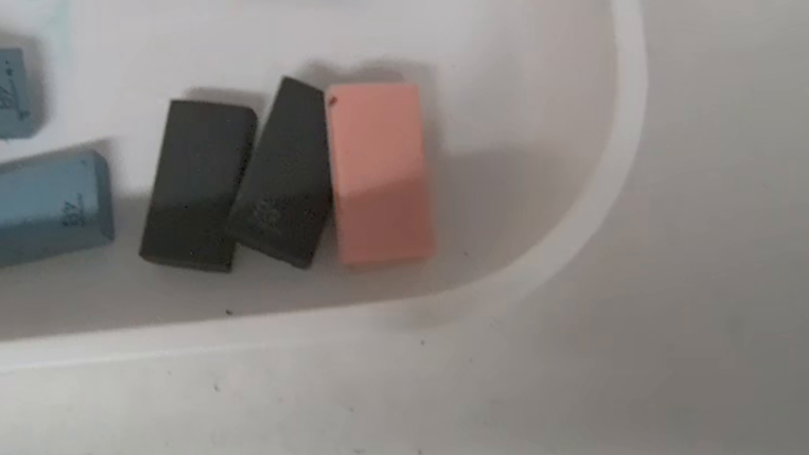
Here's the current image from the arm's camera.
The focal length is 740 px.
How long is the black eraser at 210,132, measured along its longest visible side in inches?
1.8 in
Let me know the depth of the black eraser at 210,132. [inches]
8.3 in
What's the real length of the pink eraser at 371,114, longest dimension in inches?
1.8 in
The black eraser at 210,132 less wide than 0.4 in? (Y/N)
N
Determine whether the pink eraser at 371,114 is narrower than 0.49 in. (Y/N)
N
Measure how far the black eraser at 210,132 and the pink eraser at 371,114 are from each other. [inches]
1.8 in
